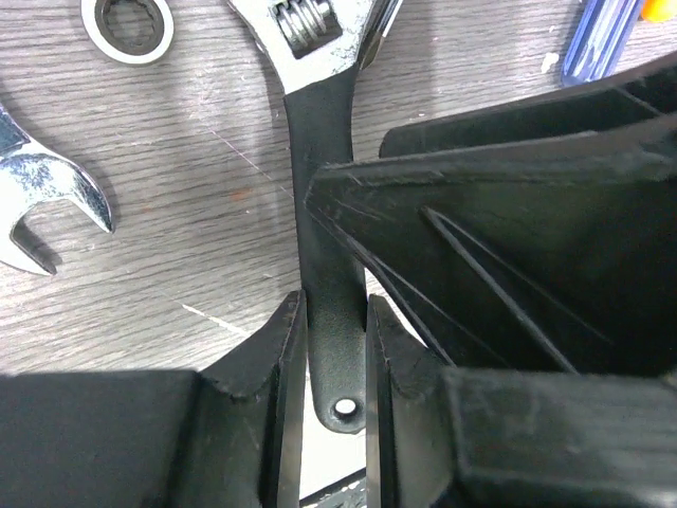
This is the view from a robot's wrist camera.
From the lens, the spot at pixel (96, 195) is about 0.12 meters away.
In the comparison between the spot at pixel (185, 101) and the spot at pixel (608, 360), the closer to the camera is the spot at pixel (608, 360).
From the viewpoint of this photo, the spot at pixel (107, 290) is 0.13 meters away.
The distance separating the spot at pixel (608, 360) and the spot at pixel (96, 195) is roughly 0.13 meters.
